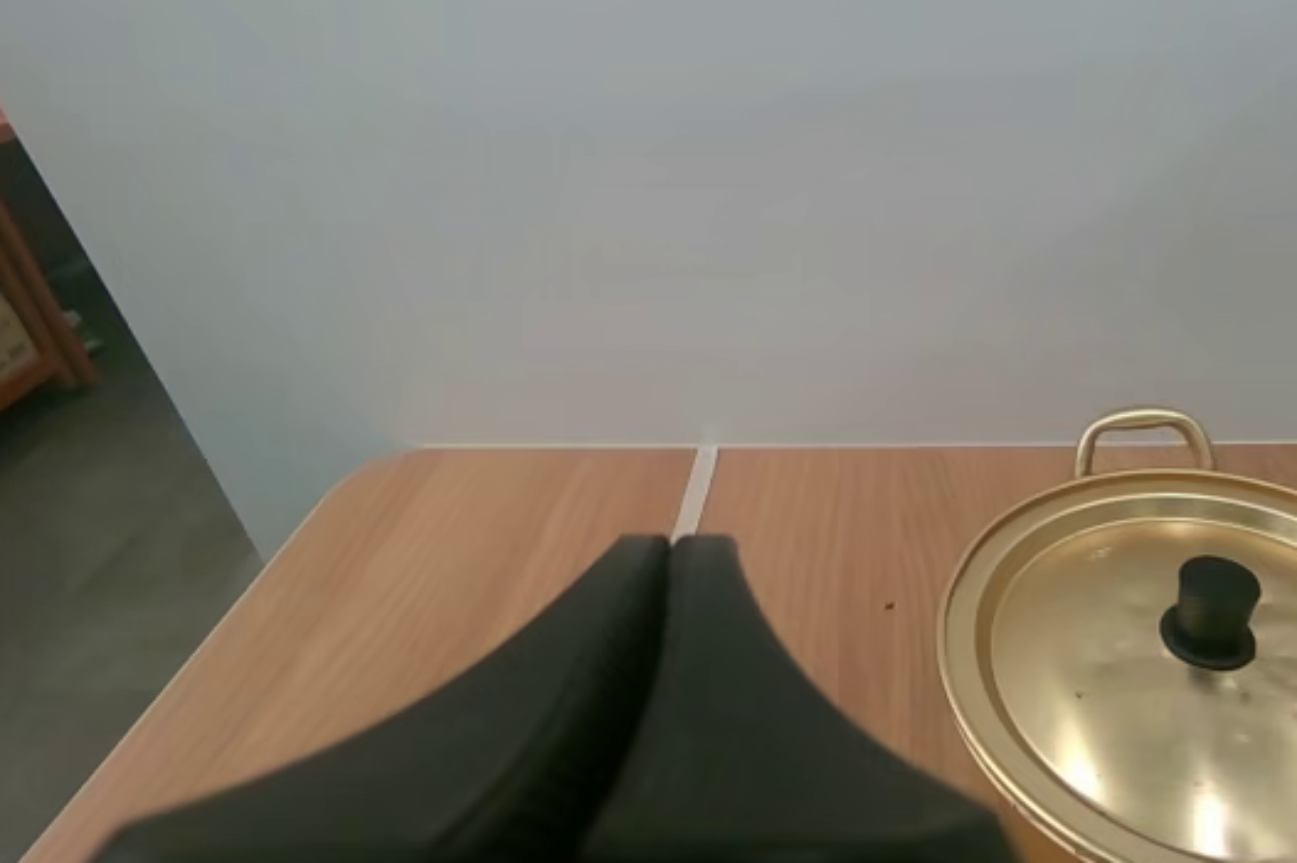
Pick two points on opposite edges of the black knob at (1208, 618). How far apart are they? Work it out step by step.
Actual size ≈ 3.3 cm
Edge pixels: (1205, 666), (1214, 556)
Size in pixels = √((1214 − 1205)² + (666 − 556)²) = 110 px
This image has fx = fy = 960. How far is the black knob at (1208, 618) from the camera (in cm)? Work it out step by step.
Distance from the camera = focal length × actual size / size in pixels = 960 × 3.3 / 110 = 28.8 cm
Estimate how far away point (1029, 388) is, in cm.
49.4
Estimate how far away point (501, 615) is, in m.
0.445
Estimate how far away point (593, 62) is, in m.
0.434
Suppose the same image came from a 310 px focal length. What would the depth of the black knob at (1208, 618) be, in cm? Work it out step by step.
Distance from the camera = focal length × actual size / size in pixels = 310 × 3.3 / 110 = 9.3 cm
